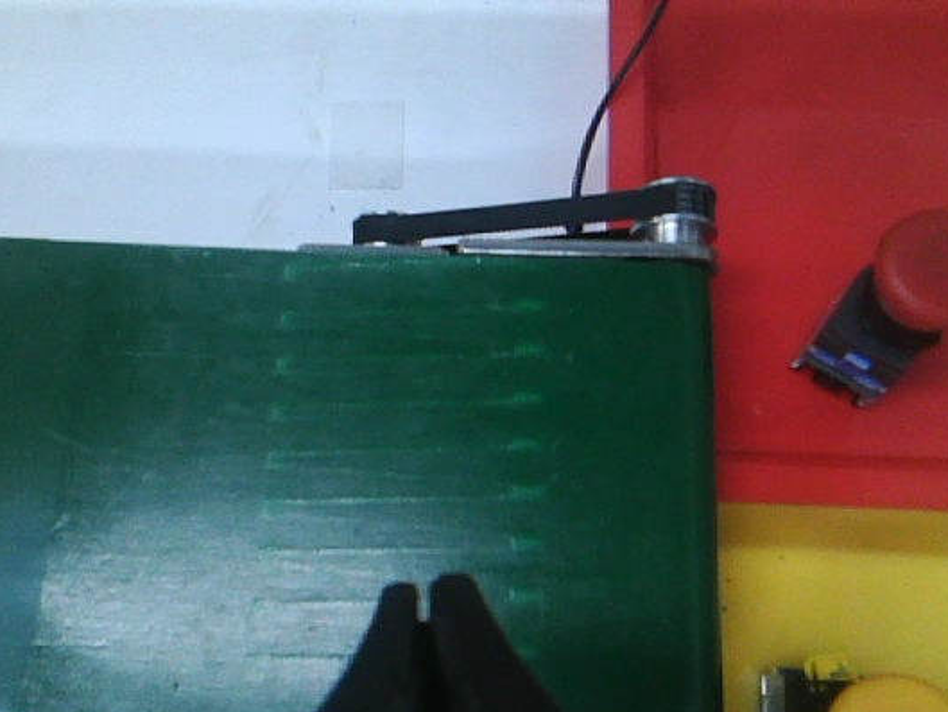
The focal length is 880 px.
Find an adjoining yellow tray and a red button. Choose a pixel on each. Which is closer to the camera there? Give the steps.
Adjoining yellow tray: at (895, 590), depth ~ 30.4 cm
Red button: at (938, 259), depth ~ 25.3 cm
Compare the depths: 25.3 < 30.4
Closer: red button
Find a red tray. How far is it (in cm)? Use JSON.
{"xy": [834, 117], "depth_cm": 35.4}
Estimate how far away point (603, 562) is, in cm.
24.7
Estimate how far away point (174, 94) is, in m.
0.372
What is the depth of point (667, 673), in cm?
23.8
